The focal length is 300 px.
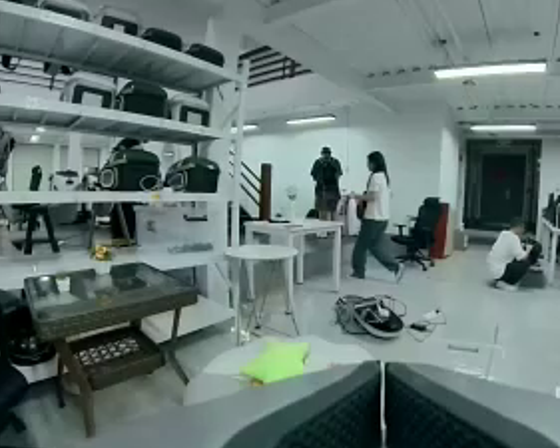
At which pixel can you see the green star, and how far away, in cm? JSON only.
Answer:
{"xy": [274, 363], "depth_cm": 137.4}

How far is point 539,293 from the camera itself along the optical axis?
103.85 inches

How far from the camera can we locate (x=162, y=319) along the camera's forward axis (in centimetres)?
216.7

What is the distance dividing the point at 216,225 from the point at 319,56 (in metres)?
2.673

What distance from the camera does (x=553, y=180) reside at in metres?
4.261

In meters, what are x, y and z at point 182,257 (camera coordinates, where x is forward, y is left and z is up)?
(2.109, 0.663, -0.226)

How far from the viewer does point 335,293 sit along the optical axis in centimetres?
327.2

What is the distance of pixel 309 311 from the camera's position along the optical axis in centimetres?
278.4

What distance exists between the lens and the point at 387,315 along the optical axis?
2299 millimetres

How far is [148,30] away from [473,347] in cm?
288.4

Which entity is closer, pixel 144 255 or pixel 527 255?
pixel 144 255

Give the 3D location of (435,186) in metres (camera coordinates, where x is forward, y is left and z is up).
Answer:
(4.802, -2.719, 0.685)

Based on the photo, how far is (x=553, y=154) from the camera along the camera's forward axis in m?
4.228

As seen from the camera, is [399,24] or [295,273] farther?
[295,273]

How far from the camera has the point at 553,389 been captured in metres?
1.138

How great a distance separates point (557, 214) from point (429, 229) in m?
1.917

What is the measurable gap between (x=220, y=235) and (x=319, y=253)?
2380mm

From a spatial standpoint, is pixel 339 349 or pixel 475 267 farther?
pixel 475 267
